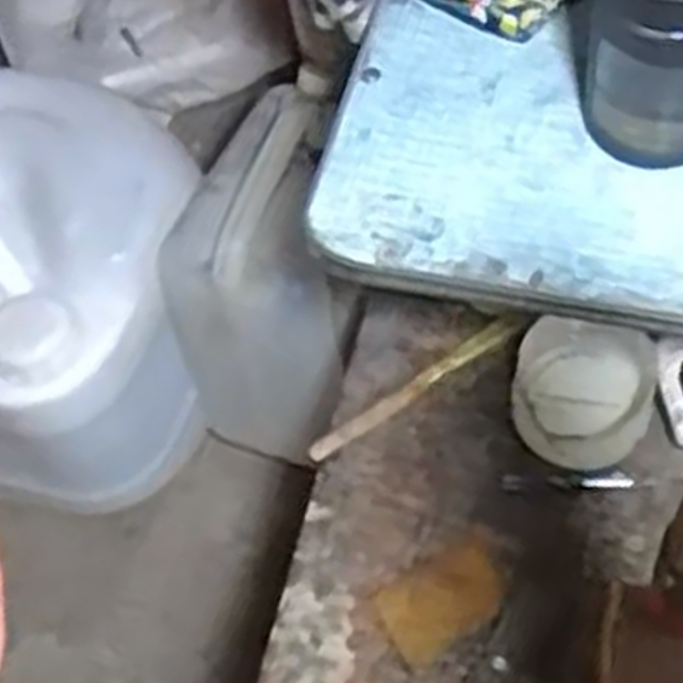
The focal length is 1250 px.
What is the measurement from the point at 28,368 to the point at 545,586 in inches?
17.32

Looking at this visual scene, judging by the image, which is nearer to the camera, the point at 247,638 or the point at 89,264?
the point at 89,264

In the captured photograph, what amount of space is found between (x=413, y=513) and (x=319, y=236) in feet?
0.708

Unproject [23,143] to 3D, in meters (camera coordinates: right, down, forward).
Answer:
(-0.256, -0.163, 1.038)

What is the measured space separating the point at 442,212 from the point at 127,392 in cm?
46.6

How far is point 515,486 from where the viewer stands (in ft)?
2.624

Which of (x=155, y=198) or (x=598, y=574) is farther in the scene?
(x=155, y=198)

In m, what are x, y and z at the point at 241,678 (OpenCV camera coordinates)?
(-0.083, 0.292, 1.158)

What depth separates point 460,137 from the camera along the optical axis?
0.699 m

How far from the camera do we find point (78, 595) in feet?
4.031

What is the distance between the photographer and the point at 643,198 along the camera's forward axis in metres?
0.665

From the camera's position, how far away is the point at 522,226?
0.664 m

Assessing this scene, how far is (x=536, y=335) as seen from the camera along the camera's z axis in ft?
2.678

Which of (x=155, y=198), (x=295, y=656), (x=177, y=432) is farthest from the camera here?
(x=177, y=432)

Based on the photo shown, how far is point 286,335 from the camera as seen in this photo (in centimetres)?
101.8

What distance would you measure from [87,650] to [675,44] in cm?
84.3

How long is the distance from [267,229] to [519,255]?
388mm

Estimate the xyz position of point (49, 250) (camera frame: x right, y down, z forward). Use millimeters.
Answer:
(-228, -74, 1017)

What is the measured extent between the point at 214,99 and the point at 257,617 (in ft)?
1.833

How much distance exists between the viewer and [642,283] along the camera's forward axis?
25.09 inches

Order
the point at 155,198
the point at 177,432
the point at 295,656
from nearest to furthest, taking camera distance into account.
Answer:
the point at 295,656 < the point at 155,198 < the point at 177,432

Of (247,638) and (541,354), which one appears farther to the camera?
(247,638)

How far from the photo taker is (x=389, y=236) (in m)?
0.668
